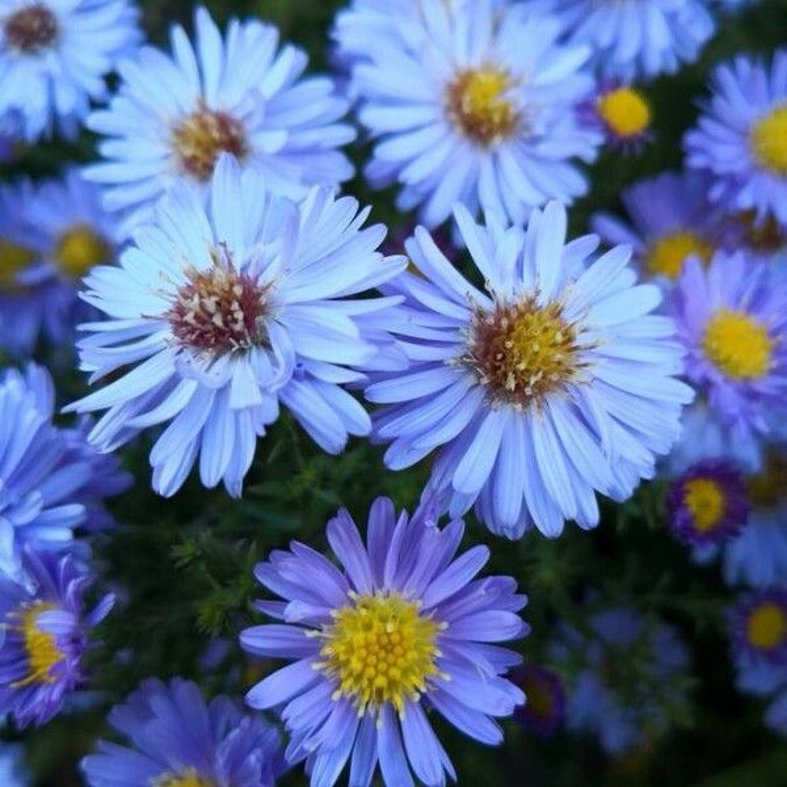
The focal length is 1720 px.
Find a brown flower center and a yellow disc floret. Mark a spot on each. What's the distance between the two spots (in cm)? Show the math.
Brown flower center: pixel (524, 352), depth ~ 17.5 cm
Yellow disc floret: pixel (381, 651), depth ~ 17.3 cm
Offset in the image plane ~ 3.3 cm
Depth offset = 17.5 - 17.3 = 0.2 cm
Straight-line distance = sqrt(offset in the image plane**2 + depth offset**2) = sqrt(3.3**2 + 0.2**2) = 3.3 cm
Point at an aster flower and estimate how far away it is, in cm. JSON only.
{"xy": [235, 327], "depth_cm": 17.0}
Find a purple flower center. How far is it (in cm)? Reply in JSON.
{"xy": [219, 310], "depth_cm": 17.1}
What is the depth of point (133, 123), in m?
0.208
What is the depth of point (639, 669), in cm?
21.1
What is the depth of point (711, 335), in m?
0.206
